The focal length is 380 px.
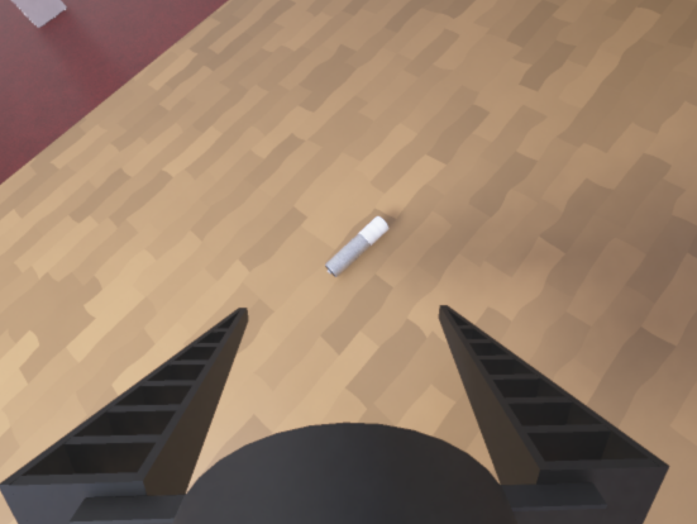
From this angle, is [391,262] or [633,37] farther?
[633,37]

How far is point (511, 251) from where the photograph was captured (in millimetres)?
214

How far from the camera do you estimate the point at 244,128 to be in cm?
29.5

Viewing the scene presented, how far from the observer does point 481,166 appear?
0.24 meters

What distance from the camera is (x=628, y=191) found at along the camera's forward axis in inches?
8.48

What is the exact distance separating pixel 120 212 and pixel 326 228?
0.16 metres

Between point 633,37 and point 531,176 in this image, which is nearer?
point 531,176

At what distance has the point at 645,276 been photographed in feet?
0.64

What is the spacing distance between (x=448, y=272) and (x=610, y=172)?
11.5cm

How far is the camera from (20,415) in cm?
22.9

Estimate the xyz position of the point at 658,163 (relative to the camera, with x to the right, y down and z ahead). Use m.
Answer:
(0.182, -0.058, 0.219)

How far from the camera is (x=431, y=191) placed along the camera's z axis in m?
0.24

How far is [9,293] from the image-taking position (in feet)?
0.89

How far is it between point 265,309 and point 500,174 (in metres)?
0.17

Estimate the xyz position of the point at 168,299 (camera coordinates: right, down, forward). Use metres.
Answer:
(-0.114, 0.024, 0.244)

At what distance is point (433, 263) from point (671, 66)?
0.21m

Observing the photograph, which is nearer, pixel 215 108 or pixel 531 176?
pixel 531 176
